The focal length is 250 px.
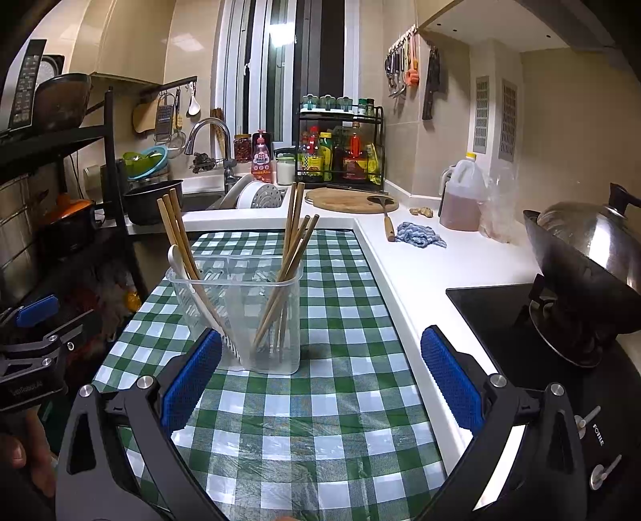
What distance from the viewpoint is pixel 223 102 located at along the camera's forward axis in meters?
1.08

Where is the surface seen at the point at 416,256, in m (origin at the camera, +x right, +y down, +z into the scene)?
(0.208, -0.012, 0.504)

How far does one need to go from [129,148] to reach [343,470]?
1605 millimetres

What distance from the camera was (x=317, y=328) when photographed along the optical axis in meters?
0.39

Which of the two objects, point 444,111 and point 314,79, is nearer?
point 444,111

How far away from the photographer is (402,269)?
45.2cm

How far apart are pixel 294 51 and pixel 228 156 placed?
711mm

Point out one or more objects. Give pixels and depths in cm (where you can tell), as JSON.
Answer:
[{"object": "oil jug", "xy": [460, 196], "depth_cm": 63.0}, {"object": "wooden spatula", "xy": [386, 220], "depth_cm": 64.3}, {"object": "clear plastic utensil holder", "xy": [240, 317]}, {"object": "blue rag", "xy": [419, 234], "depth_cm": 55.6}, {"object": "wok", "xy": [589, 257]}, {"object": "white counter", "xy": [432, 264], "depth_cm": 47.8}]

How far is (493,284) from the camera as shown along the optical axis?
40.8 centimetres

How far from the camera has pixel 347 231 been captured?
74.9cm

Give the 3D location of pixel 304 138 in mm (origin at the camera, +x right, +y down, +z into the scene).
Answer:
(-72, -566, 1028)

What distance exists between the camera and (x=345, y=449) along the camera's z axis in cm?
21.0

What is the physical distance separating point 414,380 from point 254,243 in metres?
0.54

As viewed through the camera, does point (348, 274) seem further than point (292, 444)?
Yes

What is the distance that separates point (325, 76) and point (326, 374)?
1350 mm

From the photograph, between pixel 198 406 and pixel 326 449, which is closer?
pixel 326 449

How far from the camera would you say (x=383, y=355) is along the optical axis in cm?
33.5

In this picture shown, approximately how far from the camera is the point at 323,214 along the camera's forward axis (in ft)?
2.45
